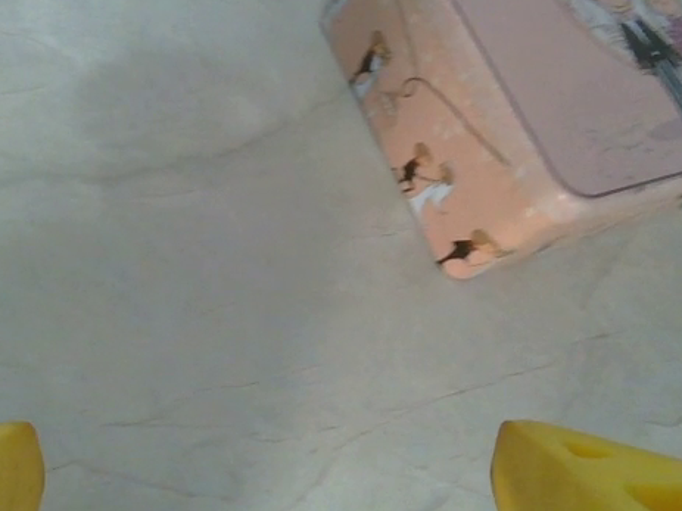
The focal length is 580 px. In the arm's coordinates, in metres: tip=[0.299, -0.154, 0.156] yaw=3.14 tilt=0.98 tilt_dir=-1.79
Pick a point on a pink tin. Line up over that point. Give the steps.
Pink tin: at (533, 36)
Spot straight below the gripper: (152, 504)
Gap right in the picture ≈ 0.134 m
Gap up in the picture ≈ 0.178 m
Picture right, in the arm's axes = (cos(yaw), sin(yaw)) = (cos(3.14), sin(3.14)) = (-1.000, 0.002)
Picture up, in the arm's axes = (-sin(yaw), cos(yaw)) = (-0.002, -1.000)
Move = gap right × picture right + gap up × picture up = 0.134 × (-1.000, 0.002) + 0.178 × (-0.002, -1.000) = (-0.134, -0.178) m
New position = tip + move = (0.299, -0.154) + (-0.134, -0.178) = (0.165, -0.332) m
Length of the move = √((-0.134)² + (-0.178)²) = 0.223 m
Lined up already (within 0.02 m)? 0.223 ≥ 0.02, so no
